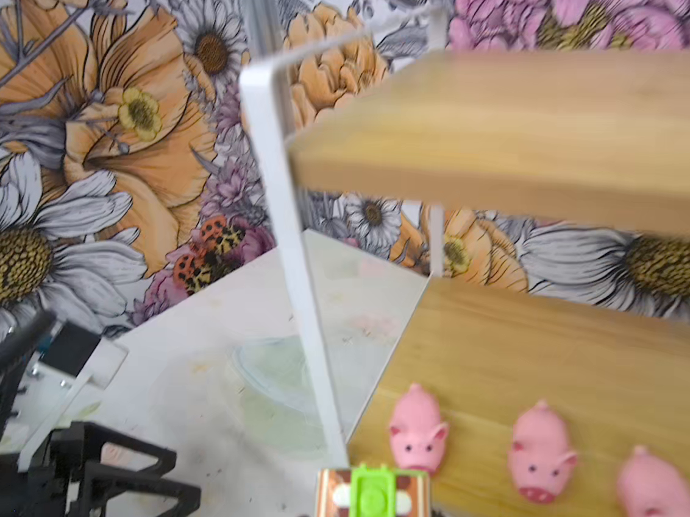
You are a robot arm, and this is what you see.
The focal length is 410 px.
distance camera the surface at x=565, y=450
No need to be exact. About 20 cm.
What's the depth of the surface at x=28, y=302 in this frame? No need to be exact. Looks like 58 cm.
Checking: how far is the surface at x=501, y=152 from the surface at x=565, y=450? No need to be exact. roughly 16 cm
